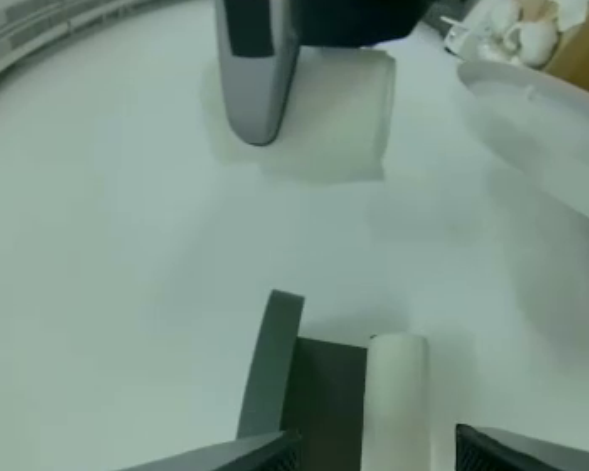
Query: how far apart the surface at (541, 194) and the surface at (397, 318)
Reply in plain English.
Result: Taking depth into account, the surface at (541, 194) and the surface at (397, 318) are 32.9 centimetres apart.
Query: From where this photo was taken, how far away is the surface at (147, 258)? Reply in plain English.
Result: The estimated depth of the surface at (147, 258) from the camera is 26.2 centimetres.
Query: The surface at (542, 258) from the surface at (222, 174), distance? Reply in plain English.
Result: distance from the surface at (542, 258) to the surface at (222, 174) is roughly 45.5 centimetres
